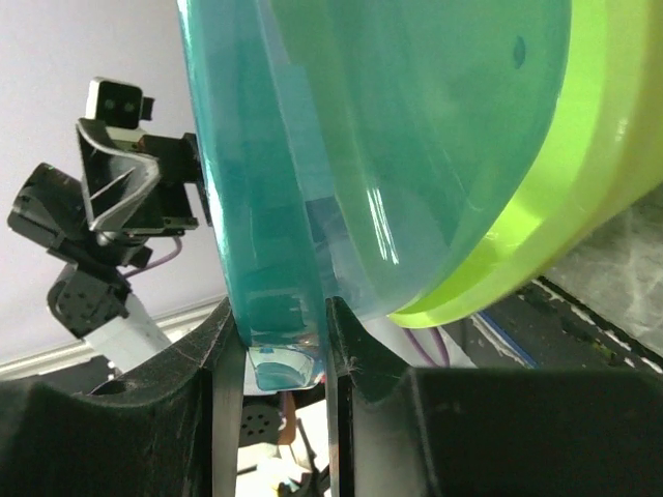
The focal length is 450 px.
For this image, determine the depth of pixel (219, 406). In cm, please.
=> 9.2 cm
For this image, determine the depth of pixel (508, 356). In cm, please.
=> 30.8 cm
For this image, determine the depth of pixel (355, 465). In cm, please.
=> 6.6 cm
